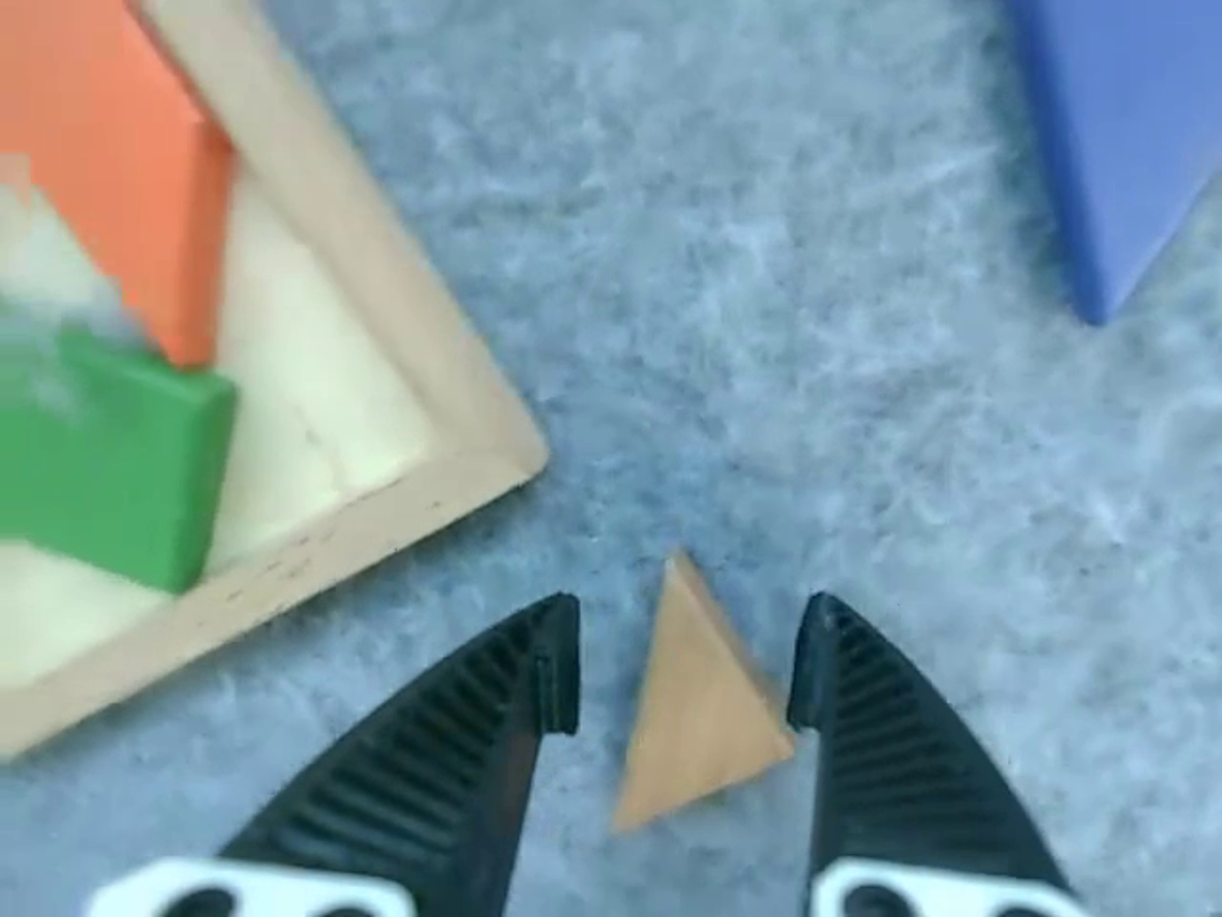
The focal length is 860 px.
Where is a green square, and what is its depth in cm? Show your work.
Position in the image: (107, 461)
Edges: (73, 559), (127, 330)
Apparent span = √((127 - 73)² + (559 - 330)²) = 235 px
Physical span ≈ 3.6 cm
Distance from the camera = focal length · physical span / apparent span = 860 · 3.6 / 235 = 13.2 cm
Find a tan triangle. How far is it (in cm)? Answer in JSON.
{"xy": [695, 707], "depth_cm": 12.7}
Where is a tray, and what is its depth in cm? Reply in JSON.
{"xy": [415, 335], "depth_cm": 11.4}
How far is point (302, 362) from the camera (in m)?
0.12
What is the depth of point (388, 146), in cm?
11.4
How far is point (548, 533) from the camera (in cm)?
13.0
